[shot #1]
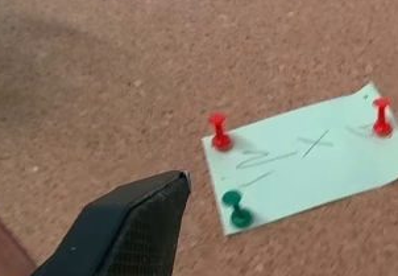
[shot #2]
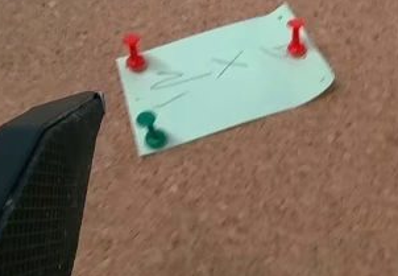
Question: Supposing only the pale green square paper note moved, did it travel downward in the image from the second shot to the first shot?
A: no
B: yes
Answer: B

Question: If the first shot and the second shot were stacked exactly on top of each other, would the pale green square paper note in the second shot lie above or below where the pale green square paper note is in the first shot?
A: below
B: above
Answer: B

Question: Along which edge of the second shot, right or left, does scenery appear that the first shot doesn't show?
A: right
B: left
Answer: A

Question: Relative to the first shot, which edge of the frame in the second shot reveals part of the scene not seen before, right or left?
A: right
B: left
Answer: A

